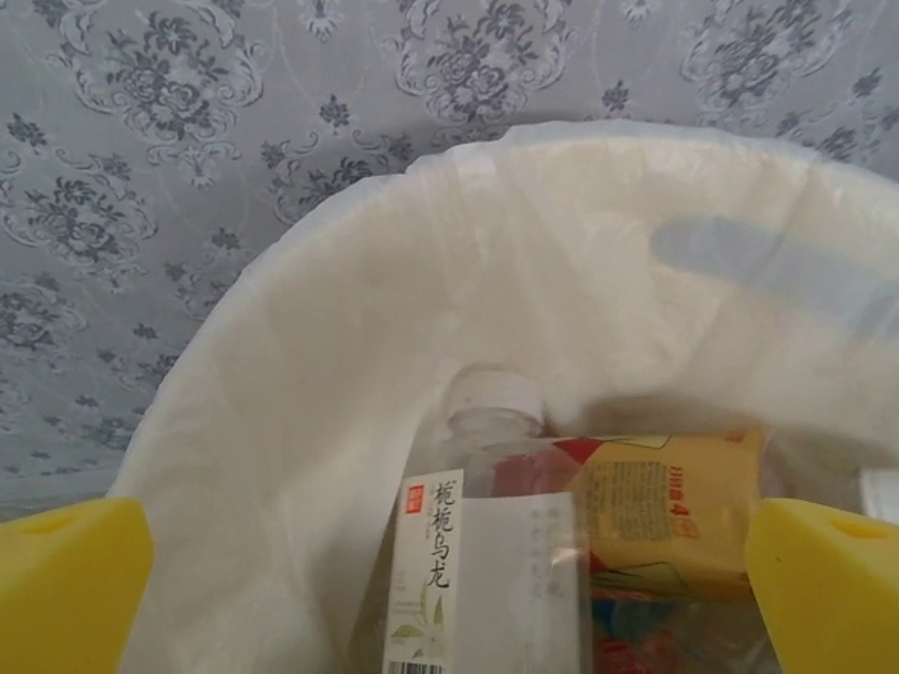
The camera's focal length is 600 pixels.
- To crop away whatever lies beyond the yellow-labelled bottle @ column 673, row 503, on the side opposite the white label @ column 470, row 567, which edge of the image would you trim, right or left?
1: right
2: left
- 1
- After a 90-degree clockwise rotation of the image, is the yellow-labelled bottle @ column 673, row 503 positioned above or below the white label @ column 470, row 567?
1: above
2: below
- 2
